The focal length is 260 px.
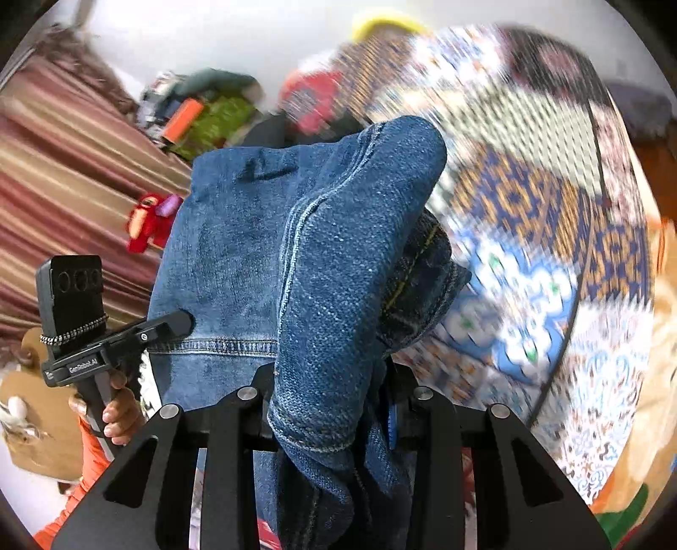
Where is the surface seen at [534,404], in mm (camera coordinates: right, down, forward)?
(170, 104, 150)

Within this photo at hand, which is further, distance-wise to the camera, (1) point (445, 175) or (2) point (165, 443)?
(1) point (445, 175)

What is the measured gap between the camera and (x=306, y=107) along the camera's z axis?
0.44 meters

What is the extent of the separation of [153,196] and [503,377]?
4.473 feet

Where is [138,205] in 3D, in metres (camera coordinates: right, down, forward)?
(-0.918, -0.360, 0.968)

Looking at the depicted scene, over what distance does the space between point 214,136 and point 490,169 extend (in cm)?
147.0

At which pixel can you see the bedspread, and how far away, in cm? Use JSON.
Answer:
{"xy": [529, 237], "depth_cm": 20.4}

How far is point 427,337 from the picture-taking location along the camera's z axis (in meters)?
0.23

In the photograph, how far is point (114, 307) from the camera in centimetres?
132.4

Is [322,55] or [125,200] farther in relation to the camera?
[125,200]

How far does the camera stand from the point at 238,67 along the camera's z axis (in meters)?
1.11

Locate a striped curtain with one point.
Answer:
[63, 169]

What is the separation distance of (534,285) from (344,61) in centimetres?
55.9

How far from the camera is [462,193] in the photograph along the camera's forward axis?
245 millimetres

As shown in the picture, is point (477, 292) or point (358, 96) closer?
point (477, 292)

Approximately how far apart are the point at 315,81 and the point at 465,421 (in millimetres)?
606

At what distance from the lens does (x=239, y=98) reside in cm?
128.3

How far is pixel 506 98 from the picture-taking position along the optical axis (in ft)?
0.85

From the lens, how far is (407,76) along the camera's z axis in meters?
0.35

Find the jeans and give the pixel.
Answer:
(334,262)
